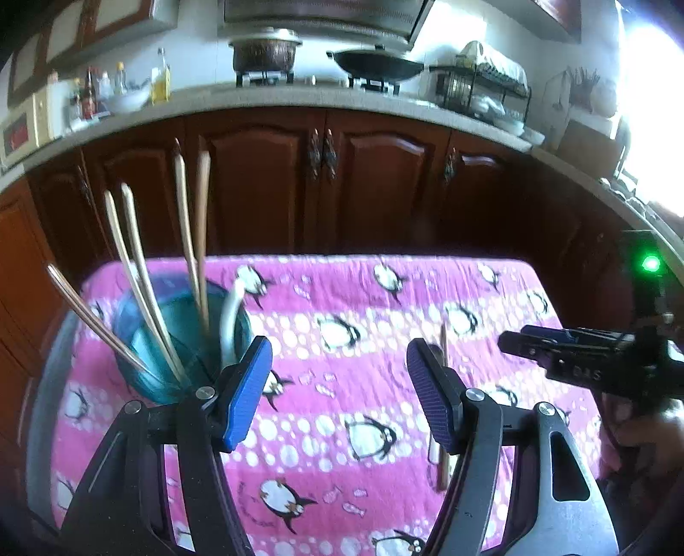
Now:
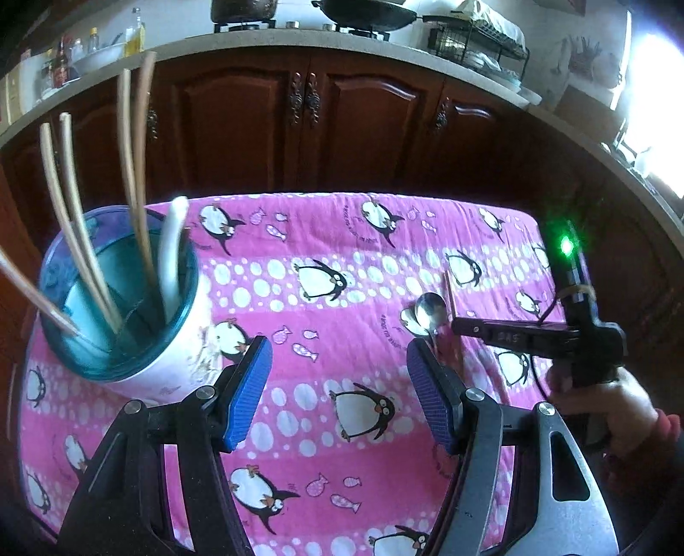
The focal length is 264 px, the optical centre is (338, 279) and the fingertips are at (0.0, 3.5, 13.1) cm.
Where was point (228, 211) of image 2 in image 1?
[261, 273]
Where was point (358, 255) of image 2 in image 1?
[370, 311]
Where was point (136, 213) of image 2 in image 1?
[194, 277]
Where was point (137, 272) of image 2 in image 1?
[194, 325]
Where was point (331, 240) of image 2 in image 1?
[348, 299]
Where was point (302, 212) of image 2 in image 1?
[323, 275]
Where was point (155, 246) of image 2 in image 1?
[211, 308]
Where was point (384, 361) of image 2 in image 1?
[389, 399]
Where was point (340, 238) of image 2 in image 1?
[355, 297]
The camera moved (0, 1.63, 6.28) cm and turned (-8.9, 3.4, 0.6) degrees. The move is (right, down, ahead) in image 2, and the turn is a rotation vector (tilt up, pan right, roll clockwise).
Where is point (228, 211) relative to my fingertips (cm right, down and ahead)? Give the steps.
In image 1: (261, 273)
Lens distortion: too large to triangulate
Depth by eye ~ 27.7 cm
Right of the camera ~ -12.6 cm
Down from the camera ~ -7.8 cm
From the fingertips = (right, down, depth) - fingertips = (-12.6, -7.8, 27.7) - (0.0, 3.5, 13.1) = (-12.6, -11.3, 14.6) cm
If I closed now, would that point be between the fingertips? no
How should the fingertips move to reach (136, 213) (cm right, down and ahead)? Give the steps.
In image 1: (194, 277)
Lens distortion: too large to triangulate
Depth by eye ~ 13.2 cm
Right of the camera ~ -13.3 cm
Down from the camera ~ -4.4 cm
From the fingertips = (right, down, depth) - fingertips = (-13.3, -4.4, 13.2) - (0.0, 3.5, 13.1) = (-13.3, -7.9, 0.1) cm
If I closed now, would that point be between the fingertips? no
